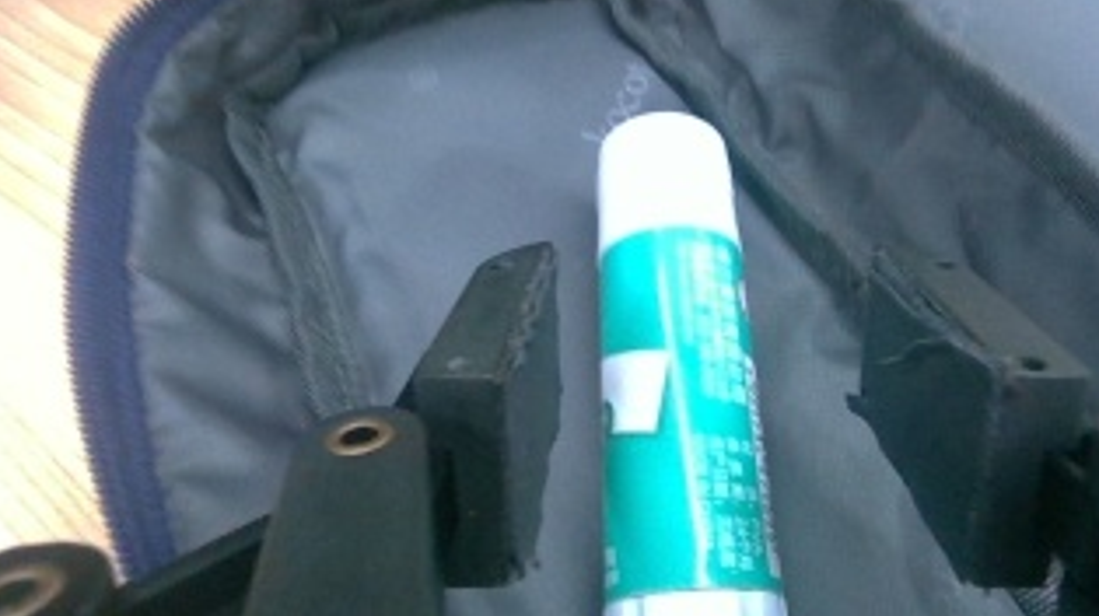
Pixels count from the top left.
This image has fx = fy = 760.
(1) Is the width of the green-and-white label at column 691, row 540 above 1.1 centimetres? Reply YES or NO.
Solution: YES
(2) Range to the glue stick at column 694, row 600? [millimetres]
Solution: Approximately 97 millimetres.
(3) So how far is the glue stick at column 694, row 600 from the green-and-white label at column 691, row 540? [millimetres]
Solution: 7 millimetres
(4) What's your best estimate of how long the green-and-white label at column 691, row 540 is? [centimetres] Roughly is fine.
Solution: 6 centimetres, roughly.
